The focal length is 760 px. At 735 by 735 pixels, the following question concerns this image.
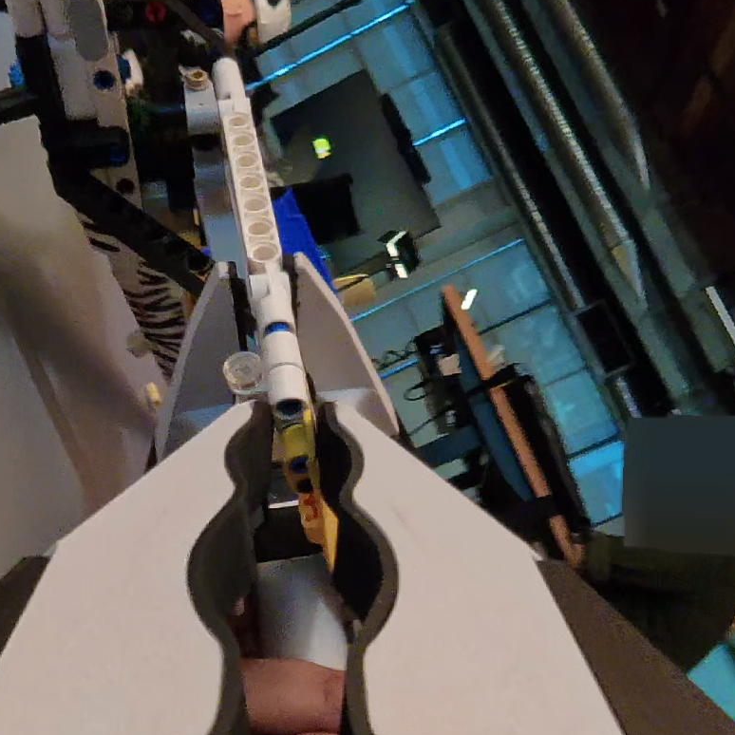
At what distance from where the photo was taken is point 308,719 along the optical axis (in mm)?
184

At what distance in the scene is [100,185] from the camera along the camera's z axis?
211mm

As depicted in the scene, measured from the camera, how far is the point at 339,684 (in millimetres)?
190

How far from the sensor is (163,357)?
0.291 meters

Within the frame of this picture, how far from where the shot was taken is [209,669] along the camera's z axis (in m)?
0.074

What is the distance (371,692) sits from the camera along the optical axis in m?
0.073
